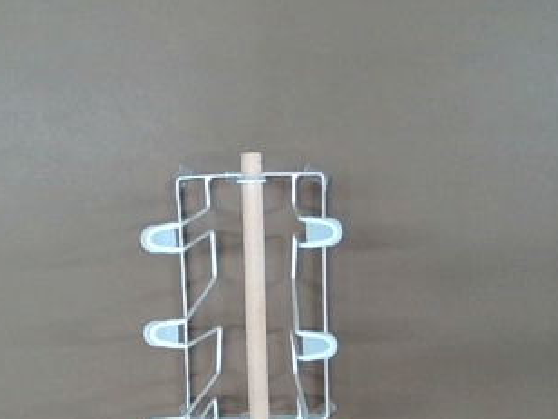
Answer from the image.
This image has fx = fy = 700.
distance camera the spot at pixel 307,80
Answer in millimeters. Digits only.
642

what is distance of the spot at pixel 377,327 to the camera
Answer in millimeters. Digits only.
654

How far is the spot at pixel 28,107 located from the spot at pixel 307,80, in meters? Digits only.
0.25

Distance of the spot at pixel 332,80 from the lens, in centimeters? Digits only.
64

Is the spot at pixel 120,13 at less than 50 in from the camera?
yes

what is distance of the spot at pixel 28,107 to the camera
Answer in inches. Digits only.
25

